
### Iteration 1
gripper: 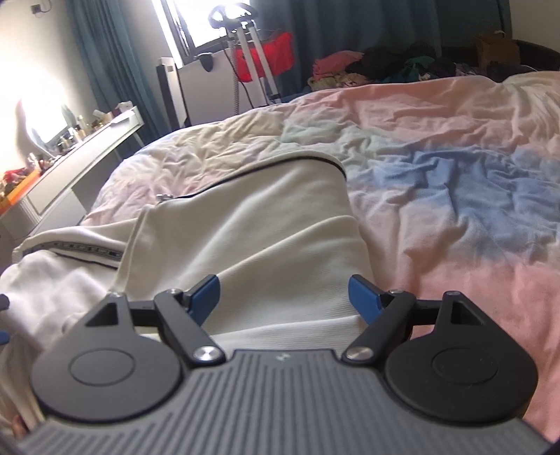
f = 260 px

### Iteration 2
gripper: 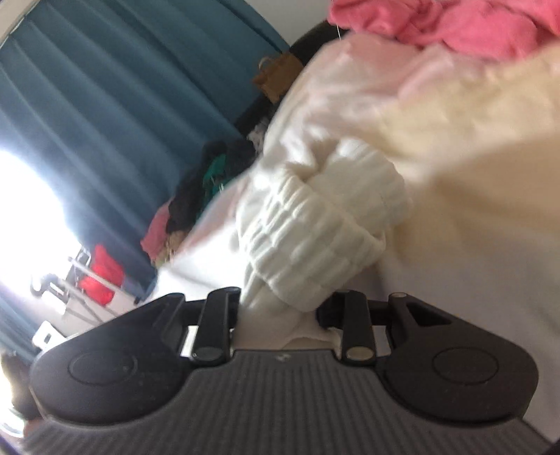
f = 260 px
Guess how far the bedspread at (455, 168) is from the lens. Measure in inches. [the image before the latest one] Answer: Roughly 12.3 in.
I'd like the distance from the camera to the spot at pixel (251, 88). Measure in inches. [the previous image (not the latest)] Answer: Roughly 65.4 in.
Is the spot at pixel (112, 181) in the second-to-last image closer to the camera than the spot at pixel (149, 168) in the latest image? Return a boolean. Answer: True
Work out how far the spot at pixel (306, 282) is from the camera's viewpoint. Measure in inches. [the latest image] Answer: Roughly 3.7 in.
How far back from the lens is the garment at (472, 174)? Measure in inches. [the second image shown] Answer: Roughly 7.0 in.
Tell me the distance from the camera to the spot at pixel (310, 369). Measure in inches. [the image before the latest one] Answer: Roughly 2.1 in.
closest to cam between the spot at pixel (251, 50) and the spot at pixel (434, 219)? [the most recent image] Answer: The spot at pixel (434, 219).
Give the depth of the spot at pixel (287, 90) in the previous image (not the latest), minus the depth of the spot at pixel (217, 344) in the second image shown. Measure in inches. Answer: 52.7 in.
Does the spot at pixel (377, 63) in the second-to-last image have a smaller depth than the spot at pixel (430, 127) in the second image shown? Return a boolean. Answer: False
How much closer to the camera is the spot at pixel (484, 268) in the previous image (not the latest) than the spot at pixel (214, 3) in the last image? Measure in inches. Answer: 41.8 in.
